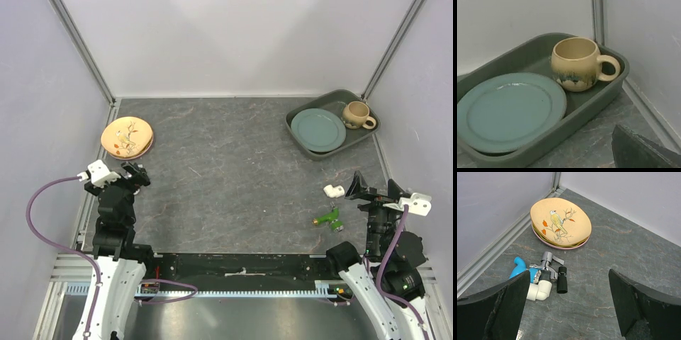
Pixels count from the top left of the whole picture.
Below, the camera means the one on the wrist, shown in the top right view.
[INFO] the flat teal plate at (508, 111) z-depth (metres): 0.61
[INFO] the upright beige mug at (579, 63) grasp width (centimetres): 10
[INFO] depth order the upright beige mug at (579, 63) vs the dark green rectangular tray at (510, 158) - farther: upright beige mug
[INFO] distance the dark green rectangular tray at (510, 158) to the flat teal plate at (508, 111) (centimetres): 15
